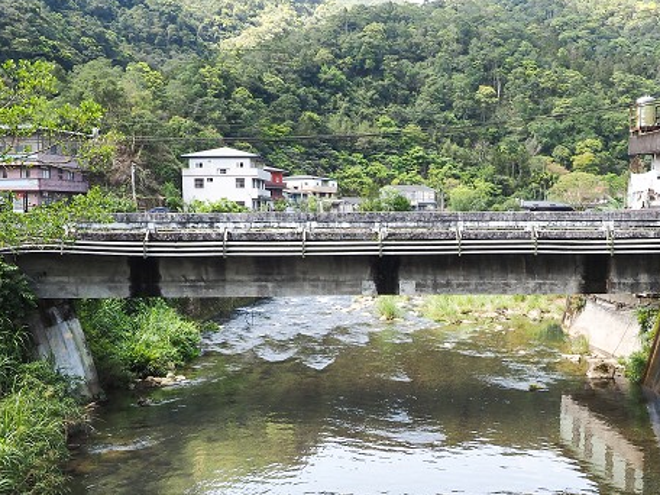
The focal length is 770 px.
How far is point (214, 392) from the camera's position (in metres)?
26.7

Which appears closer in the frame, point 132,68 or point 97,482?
point 97,482

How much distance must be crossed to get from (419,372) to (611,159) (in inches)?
2237

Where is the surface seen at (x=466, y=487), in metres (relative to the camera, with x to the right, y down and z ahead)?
(3.18, 5.57, 17.57)

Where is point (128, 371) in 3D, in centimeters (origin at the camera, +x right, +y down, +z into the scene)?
(-713, 440, 2781)

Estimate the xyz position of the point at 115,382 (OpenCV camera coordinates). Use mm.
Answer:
(-7442, 4719, 27290)

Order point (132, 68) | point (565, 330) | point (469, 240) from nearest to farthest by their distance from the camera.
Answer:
point (469, 240)
point (565, 330)
point (132, 68)

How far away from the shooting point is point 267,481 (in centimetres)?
1827

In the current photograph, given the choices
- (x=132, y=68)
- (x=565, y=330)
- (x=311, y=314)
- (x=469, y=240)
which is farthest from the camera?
(x=132, y=68)

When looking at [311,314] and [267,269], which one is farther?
[311,314]

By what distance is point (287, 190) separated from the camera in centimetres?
7673

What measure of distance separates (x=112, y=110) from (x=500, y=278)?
1961 inches

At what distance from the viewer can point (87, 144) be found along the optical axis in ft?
58.0

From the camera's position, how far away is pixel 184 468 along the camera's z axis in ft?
63.2

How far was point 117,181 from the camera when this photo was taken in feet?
207

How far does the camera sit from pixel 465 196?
2767 inches

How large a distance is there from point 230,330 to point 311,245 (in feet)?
62.8

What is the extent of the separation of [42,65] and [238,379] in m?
15.8

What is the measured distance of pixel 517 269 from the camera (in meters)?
23.0

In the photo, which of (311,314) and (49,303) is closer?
(49,303)

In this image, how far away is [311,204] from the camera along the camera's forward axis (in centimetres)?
6488

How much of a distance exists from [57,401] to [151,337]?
1095cm

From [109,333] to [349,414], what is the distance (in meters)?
11.1
